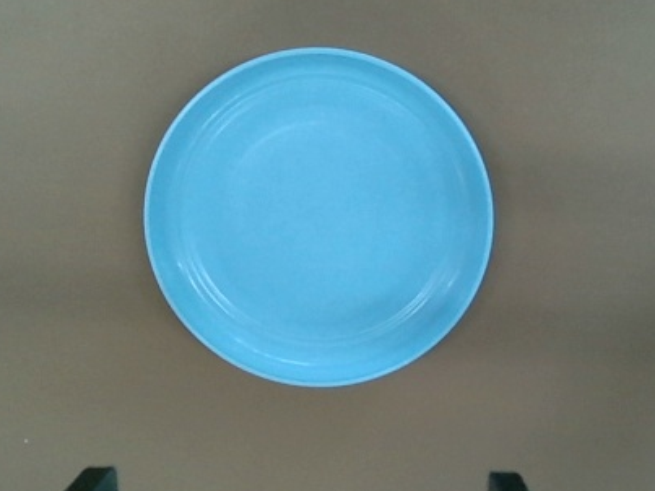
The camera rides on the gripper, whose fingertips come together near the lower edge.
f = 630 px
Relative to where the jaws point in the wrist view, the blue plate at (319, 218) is 5.8 cm up.
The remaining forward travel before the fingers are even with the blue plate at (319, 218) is 22.1 cm.
